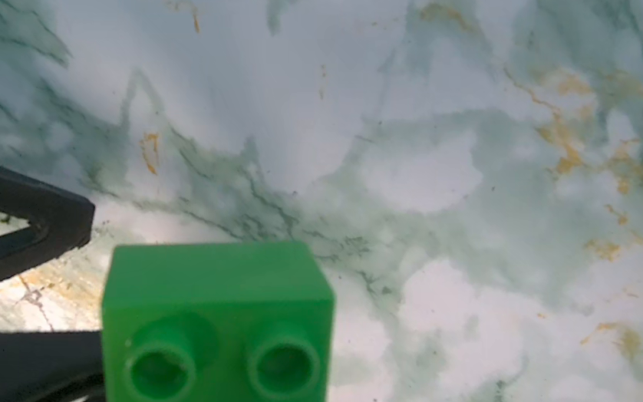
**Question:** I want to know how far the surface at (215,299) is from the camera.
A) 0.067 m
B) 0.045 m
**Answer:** A) 0.067 m

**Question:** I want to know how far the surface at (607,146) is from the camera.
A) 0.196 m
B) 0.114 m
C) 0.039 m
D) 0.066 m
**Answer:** A) 0.196 m

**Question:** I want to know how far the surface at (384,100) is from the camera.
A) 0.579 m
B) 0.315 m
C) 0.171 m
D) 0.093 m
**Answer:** C) 0.171 m

